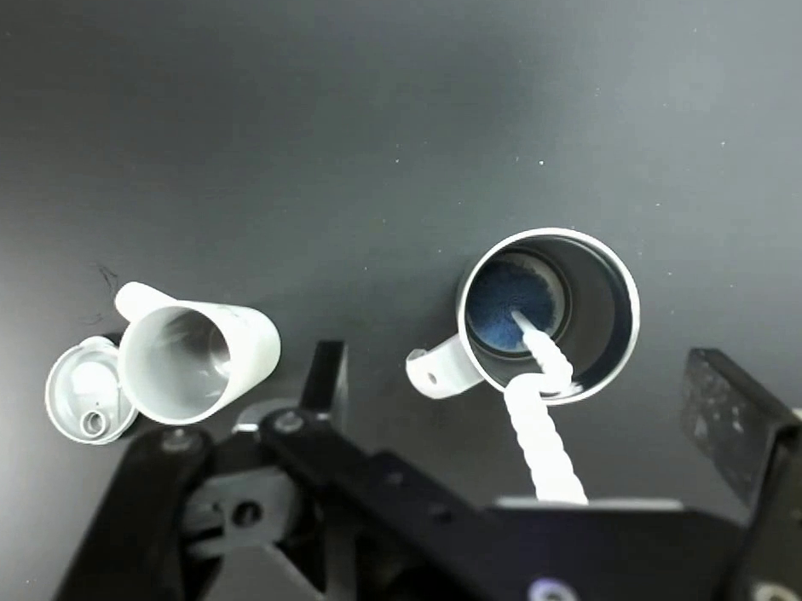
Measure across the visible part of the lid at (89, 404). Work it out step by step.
True size ≈ 9.1 cm
Edge pixels: (72, 347), (102, 444)
Apparent size = √((102 − 72)² + (444 − 347)²) = 102 px
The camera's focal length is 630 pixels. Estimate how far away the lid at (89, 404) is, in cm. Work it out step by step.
Distance from the camera = focal length × true size ÷ apparent size = 630 × 9.1 ÷ 102 = 56.2 cm
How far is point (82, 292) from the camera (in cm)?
57.0
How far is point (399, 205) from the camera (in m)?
0.54
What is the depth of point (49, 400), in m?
0.55
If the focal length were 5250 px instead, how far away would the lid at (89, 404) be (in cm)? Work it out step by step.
Distance from the camera = focal length × true size ÷ apparent size = 5250 × 9.1 ÷ 102 = 468.4 cm
